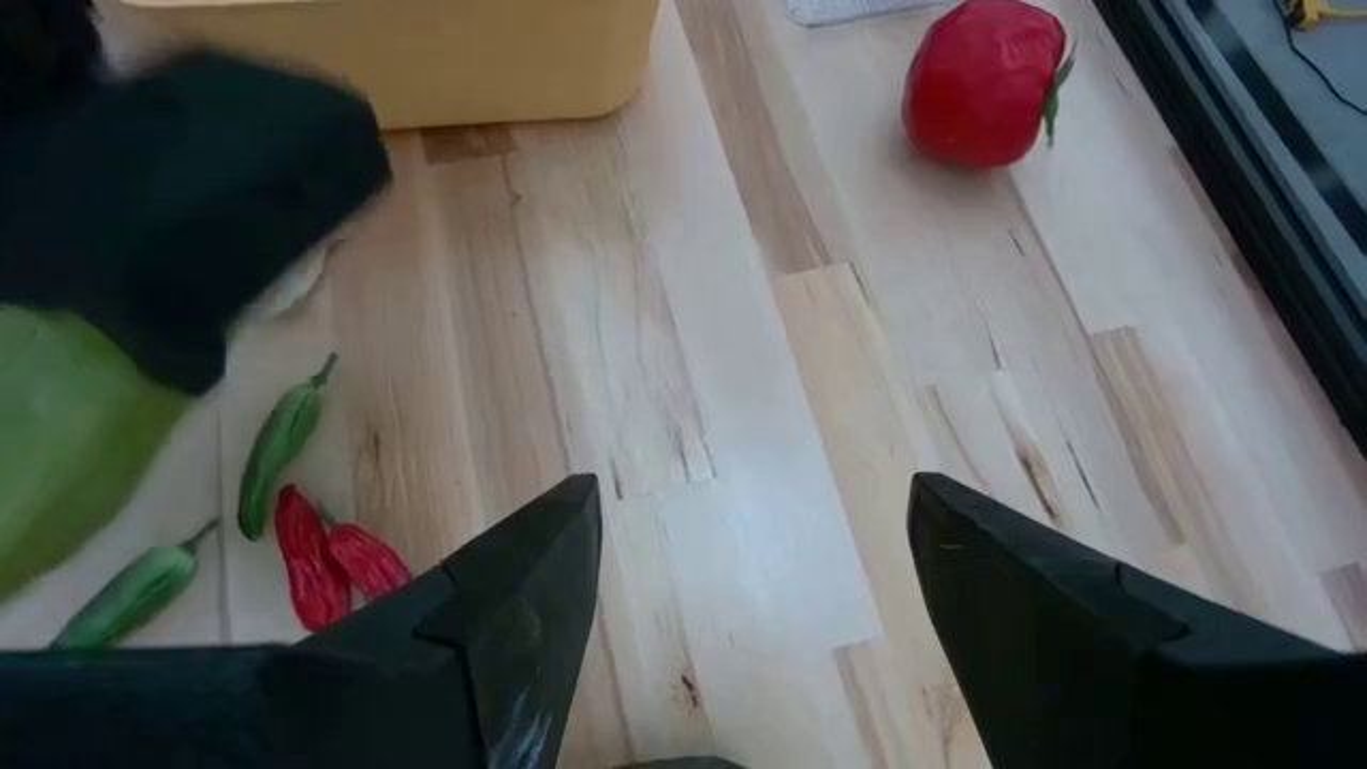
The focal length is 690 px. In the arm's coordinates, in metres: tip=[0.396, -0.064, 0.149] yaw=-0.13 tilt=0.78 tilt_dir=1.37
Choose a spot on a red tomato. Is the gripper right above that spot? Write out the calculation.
Red tomato: pixel (985, 73)
Going straight down, the gripper lands at: (693, 613)
Offset right in the image ~ 0.111 m
Offset up in the image ~ 0.201 m
Image right, in the arm's axes = (cos(yaw), sin(yaw)) = (cos(-0.13), sin(-0.13)) = (0.992, -0.130)
Image up, in the arm's axes = (-sin(yaw), cos(yaw)) = (0.130, 0.992)
Move = offset right * image right + offset up * image up = 0.111 * (0.992, -0.130) + 0.201 * (0.130, 0.992) = (0.136, 0.185) m
Goal = tip + move = (0.396, -0.064) + (0.136, 0.185) = (0.532, 0.121) m
Distance to move = sqrt(0.136**2 + 0.185**2) = 0.230 m
Lined up (within 0.02 m)? 0.230 >= 0.02, so no
